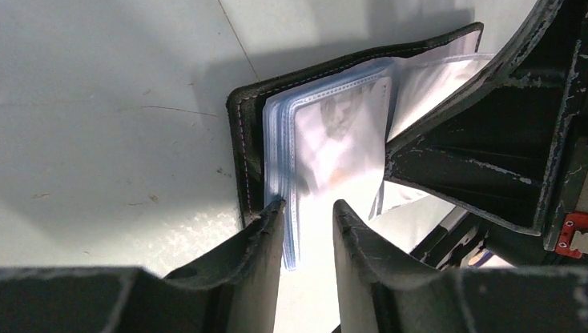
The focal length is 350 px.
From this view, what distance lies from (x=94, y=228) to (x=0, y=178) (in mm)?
30

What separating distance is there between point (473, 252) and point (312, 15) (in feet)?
1.055

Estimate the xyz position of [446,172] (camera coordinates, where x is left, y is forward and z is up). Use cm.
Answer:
(-7.1, 15.6, -0.3)

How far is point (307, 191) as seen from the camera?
154 millimetres

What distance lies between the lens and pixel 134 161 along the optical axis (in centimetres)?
11.1

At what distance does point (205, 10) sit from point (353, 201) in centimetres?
11.5

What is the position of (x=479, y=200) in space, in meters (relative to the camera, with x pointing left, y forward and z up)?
(-0.083, 0.150, -0.015)

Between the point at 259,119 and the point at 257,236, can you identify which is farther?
the point at 259,119

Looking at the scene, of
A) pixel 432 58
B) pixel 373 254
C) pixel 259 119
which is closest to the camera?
pixel 373 254

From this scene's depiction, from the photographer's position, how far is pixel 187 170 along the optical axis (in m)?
0.124

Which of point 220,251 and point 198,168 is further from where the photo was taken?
point 198,168

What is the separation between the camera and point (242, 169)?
136mm

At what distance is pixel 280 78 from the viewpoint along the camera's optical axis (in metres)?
0.127

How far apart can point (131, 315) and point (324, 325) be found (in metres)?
0.237

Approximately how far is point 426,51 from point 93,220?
0.161m

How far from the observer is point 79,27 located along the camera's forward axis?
0.088 metres

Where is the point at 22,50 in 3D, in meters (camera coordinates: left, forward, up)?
(0.064, 0.083, 0.028)

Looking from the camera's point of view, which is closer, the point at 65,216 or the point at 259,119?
the point at 65,216

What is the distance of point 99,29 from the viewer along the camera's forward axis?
0.090m

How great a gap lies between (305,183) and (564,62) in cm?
10.2

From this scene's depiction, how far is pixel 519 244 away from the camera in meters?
0.312

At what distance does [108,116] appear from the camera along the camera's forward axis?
10.1cm

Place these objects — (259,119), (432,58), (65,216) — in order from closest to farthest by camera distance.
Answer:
(65,216) → (259,119) → (432,58)
